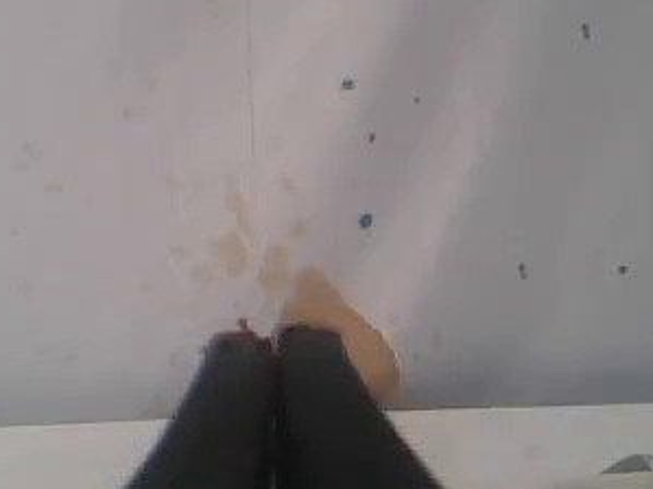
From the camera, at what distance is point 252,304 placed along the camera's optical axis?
79.1 centimetres

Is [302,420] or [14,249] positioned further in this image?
[14,249]

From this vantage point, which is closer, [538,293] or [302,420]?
[302,420]

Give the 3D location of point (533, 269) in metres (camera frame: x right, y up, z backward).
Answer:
(0.147, -0.017, -0.790)

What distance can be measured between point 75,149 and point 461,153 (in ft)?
0.896

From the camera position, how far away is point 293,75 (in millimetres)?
738

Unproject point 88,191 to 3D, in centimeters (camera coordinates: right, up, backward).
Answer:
(-17.0, 3.8, -76.1)

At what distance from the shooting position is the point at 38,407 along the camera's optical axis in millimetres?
813

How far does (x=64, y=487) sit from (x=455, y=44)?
1.277ft

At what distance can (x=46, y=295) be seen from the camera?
2.577ft

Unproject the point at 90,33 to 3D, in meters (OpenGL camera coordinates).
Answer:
(-0.163, 0.145, -0.725)

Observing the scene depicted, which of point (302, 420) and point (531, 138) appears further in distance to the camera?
point (531, 138)

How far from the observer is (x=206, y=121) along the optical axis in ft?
2.450

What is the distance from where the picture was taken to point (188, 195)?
0.764 m

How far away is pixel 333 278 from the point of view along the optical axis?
0.787 m

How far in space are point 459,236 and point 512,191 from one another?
0.049 m

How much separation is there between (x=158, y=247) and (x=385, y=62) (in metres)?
0.211

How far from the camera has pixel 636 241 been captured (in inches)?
30.94

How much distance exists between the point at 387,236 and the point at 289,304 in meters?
0.087

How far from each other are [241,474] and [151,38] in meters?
0.667

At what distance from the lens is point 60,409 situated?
2.671 ft
